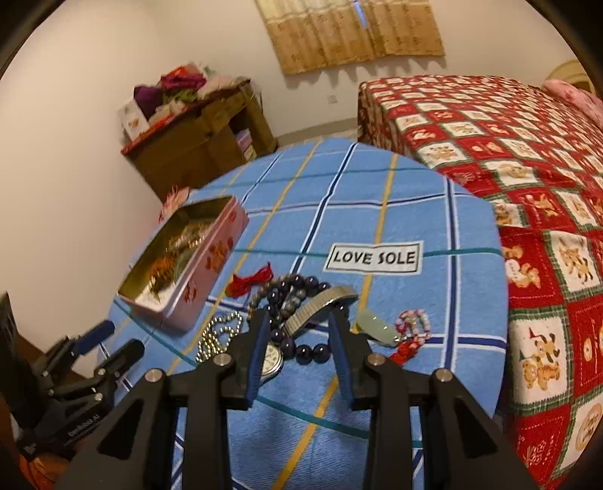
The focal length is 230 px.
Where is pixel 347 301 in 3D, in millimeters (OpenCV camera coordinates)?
(46, 39, 197)

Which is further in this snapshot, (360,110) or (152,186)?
(152,186)

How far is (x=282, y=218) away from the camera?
0.31 m

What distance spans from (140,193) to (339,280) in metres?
1.51

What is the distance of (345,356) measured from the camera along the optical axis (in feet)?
0.26

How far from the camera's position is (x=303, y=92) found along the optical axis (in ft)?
5.75

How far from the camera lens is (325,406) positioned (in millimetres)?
140

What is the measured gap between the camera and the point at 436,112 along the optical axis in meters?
0.41

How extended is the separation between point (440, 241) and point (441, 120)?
0.41 meters

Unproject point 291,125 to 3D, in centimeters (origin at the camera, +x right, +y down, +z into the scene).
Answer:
(-3.4, -131.8, 204.0)

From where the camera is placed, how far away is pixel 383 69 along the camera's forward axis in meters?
1.44

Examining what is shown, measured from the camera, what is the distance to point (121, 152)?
1.04m

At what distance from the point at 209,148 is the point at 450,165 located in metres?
1.16

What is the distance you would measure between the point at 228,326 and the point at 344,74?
2.23 metres

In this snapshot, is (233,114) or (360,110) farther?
(233,114)

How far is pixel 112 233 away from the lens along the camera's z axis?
3.304 ft

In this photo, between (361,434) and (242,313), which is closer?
(361,434)

